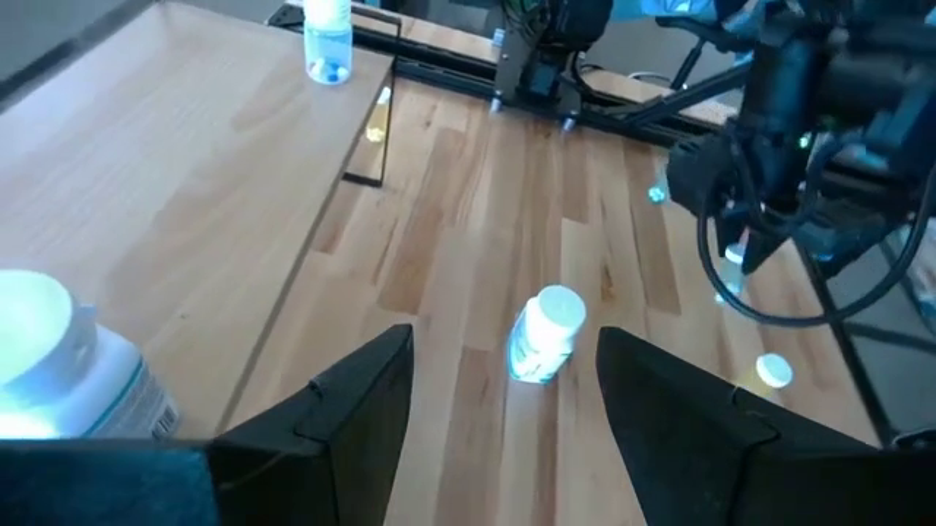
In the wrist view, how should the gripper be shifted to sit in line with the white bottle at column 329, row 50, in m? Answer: left: 0.115 / up: 0.087
